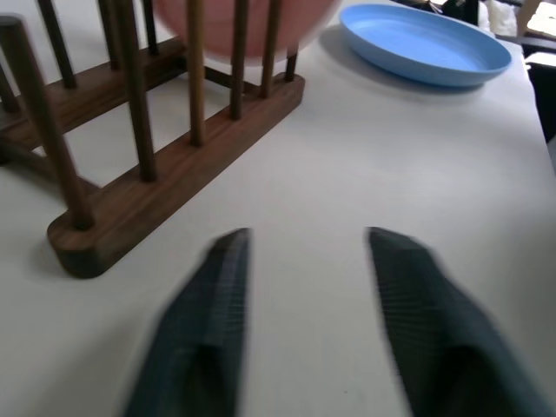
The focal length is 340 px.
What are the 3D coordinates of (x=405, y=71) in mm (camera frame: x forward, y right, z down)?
(338, 126, -137)

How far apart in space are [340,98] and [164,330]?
0.278m

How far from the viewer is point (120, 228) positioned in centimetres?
14.7

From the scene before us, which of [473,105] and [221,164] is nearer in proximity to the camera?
[221,164]

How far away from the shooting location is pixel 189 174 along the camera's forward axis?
0.179 meters

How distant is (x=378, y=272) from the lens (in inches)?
3.68

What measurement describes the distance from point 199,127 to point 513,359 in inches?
6.50

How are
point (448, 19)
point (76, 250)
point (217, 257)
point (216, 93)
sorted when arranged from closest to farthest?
point (217, 257), point (76, 250), point (216, 93), point (448, 19)

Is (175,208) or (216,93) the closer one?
(175,208)

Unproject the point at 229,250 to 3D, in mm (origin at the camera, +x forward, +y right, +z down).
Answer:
(85, -12, 10)

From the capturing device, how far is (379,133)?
270mm

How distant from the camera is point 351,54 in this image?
1.244 ft

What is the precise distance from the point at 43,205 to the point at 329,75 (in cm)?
26.9

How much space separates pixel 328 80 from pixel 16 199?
0.266 m

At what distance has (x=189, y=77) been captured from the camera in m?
0.166

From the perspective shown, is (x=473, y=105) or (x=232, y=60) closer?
(x=232, y=60)

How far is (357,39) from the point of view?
1.147ft

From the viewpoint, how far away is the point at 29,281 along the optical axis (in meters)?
0.143

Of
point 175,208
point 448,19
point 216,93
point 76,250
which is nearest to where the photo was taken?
point 76,250

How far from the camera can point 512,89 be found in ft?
1.240

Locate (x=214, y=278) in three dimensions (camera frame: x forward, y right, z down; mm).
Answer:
(74, -14, 15)

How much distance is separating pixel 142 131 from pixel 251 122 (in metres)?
0.087

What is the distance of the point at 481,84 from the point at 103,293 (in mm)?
414
